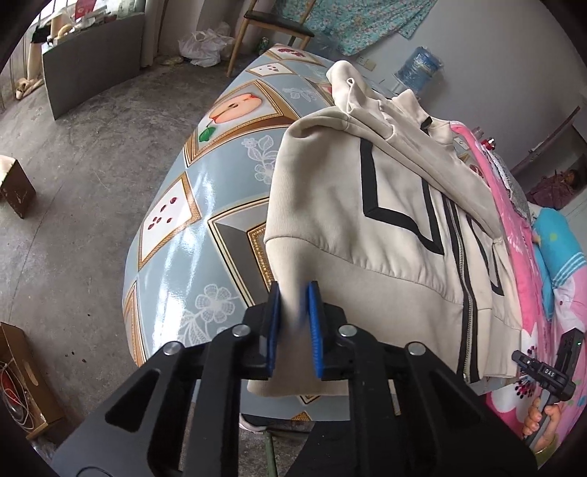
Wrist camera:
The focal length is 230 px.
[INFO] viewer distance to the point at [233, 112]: 22.0 centimeters
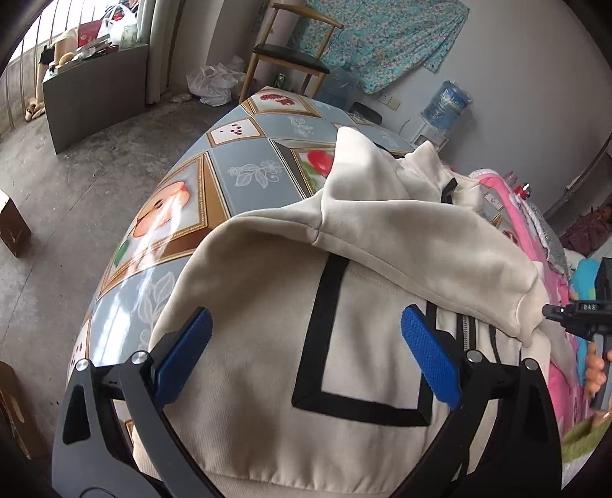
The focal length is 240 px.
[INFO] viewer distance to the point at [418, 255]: 19.9 centimeters
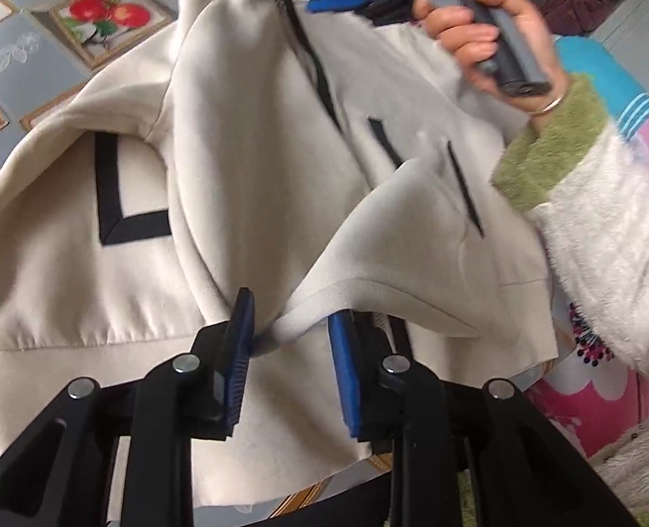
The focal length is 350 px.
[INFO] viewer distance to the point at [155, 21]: 24.1 centimeters
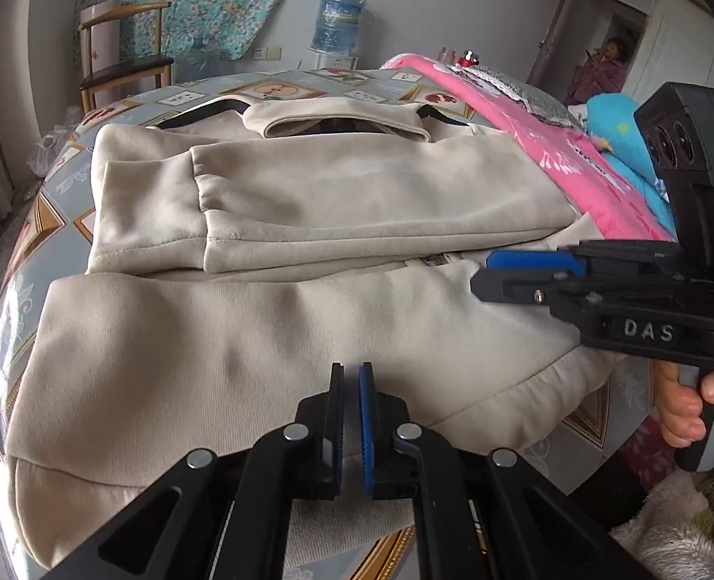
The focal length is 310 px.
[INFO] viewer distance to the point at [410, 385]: 13.1 centimeters
